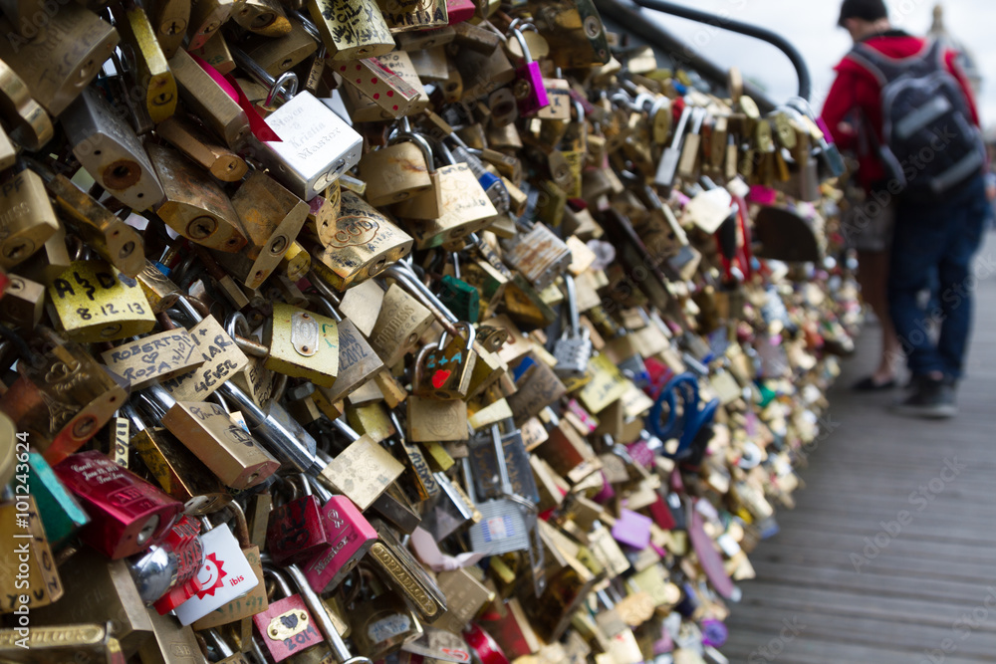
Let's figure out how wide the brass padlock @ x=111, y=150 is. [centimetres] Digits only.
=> 5.0
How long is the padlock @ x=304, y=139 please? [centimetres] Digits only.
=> 7.4
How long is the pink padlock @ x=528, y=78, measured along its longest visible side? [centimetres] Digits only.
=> 5.8
